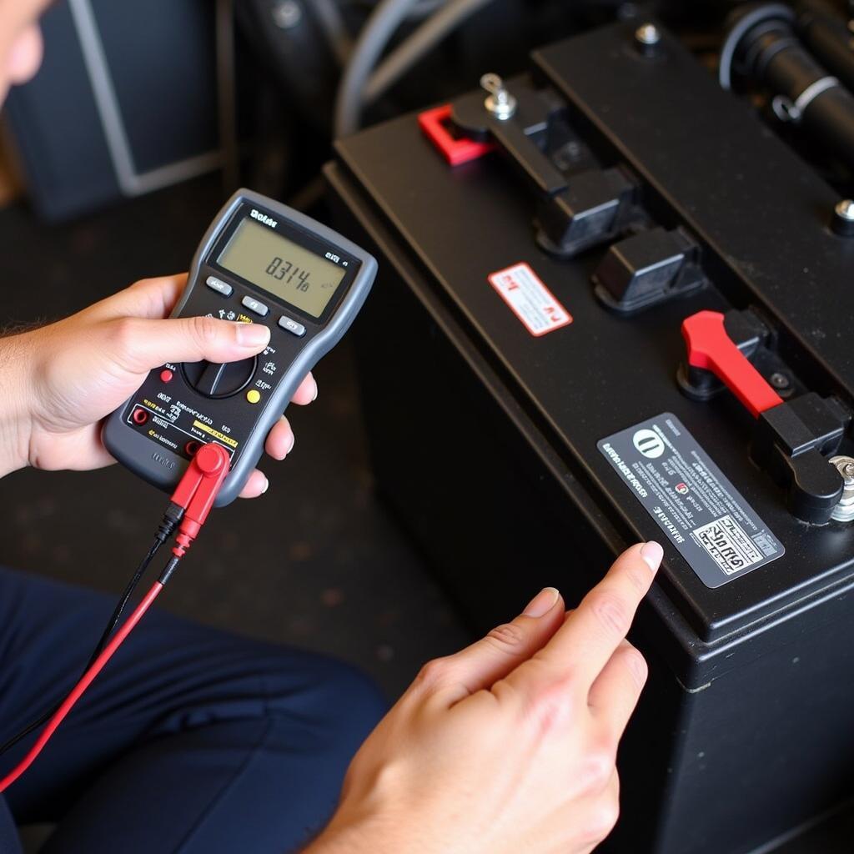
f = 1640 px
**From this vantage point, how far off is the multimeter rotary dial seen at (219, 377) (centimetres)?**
90.6 centimetres

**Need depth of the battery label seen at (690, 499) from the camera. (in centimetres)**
85.8 centimetres

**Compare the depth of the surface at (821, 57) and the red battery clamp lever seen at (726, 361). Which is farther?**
the surface at (821, 57)

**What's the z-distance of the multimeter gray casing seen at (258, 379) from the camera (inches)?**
35.6 inches

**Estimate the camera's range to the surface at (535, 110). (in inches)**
39.7 inches

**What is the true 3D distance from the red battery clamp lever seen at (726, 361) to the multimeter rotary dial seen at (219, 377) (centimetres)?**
27.7 centimetres

